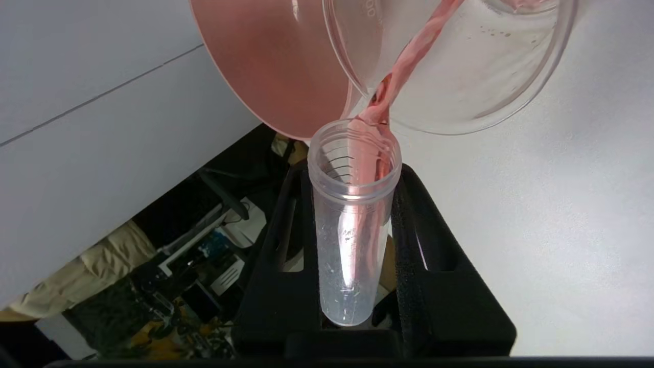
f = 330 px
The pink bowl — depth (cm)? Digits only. 27.9
